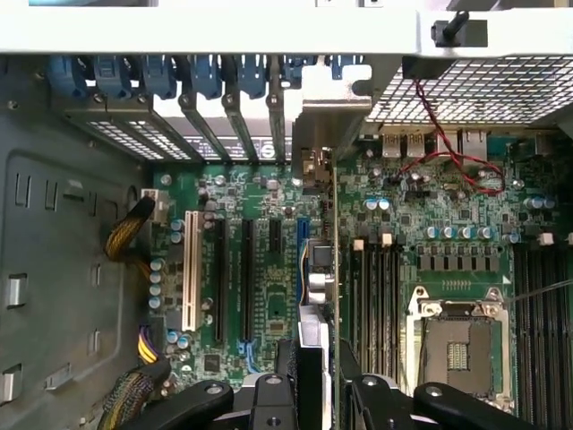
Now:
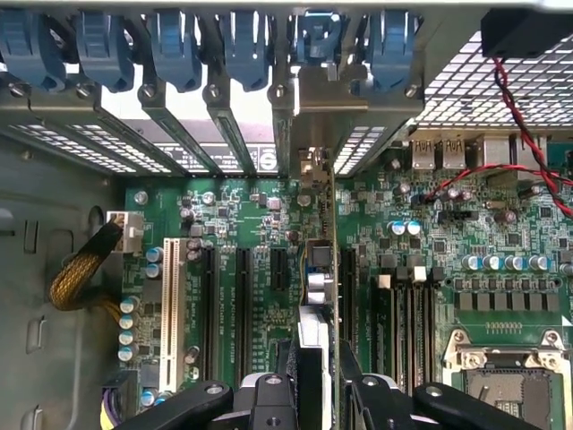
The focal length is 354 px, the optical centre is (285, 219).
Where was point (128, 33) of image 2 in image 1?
[173, 60]
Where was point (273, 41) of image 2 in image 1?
[269, 66]
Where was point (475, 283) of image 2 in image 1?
[434, 249]
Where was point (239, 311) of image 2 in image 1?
[244, 270]
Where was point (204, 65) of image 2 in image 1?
[223, 82]
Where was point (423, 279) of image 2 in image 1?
[389, 243]
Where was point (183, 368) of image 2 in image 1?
[199, 315]
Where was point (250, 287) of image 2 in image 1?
[253, 250]
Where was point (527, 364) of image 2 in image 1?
[473, 313]
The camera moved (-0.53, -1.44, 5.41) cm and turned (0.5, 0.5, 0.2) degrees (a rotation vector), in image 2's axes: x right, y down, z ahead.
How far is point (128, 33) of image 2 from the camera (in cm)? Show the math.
Same point in image 1: (173, 60)
Lens distortion: small
Corrected for the turn = (173, 60) rotated by (-0.5, -0.5, -0.2) degrees = (169, 64)
Parallax in x = 169 - 128 = 41 px
Pixels from centre = 169 - 285 = -116 px
Depth = (focal length × move right - pixels from centre × move ahead) / parallax = (354 × (-0.53) - (-116) × 5.41) / 41 = (-187.62 - (-627.56)) / 41 = 439.94 / 41 = 10.7 cm
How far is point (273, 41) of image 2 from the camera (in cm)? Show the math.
Same point in image 1: (269, 66)
Lens distortion: small
Corrected for the turn = (269, 66) rotated by (-0.5, -0.5, -0.2) degrees = (265, 70)
Parallax in y = 70 - 41 = 29 px
Pixels from centre = 70 - 219 = -149 px
Depth = (focal length × move down - pixels from centre × move ahead) / parallax = (354 × (-1.44) - (-149) × 5.41) / 29 = (-509.76 - (-806.09)) / 29 = 296.33 / 29 = 10.2 cm
